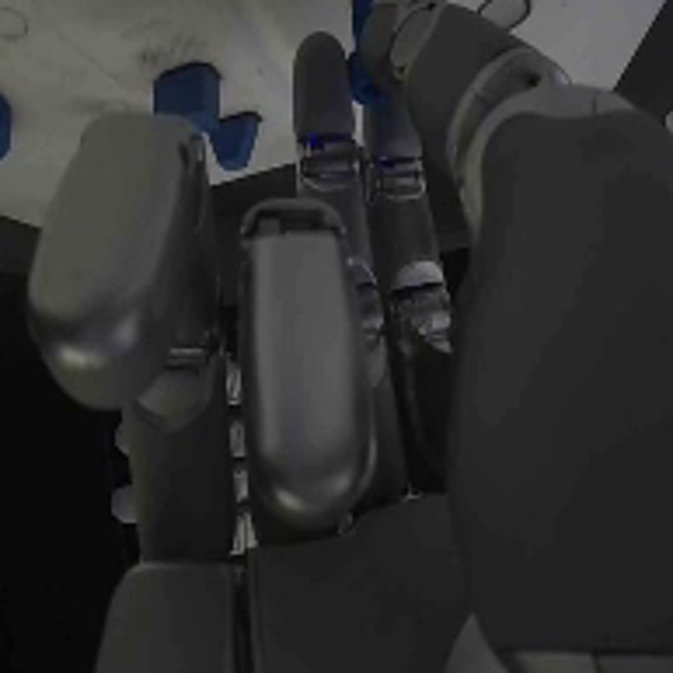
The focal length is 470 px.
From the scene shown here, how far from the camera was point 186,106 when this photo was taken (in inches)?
6.35

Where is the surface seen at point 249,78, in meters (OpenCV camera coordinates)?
(-0.038, -0.079, 0.175)

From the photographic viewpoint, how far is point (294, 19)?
14.6 centimetres

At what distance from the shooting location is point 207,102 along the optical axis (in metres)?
0.16

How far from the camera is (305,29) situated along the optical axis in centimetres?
15.1

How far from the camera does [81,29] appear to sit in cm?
13.3

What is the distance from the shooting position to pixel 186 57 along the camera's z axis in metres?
0.16

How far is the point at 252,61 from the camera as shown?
166 millimetres

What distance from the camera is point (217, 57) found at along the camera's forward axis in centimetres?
16.0

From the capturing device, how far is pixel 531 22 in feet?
0.51

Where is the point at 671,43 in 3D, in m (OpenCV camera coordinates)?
(0.178, -0.126, 0.187)

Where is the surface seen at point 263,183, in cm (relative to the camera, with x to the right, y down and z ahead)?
(-4.9, -7.7, 30.2)
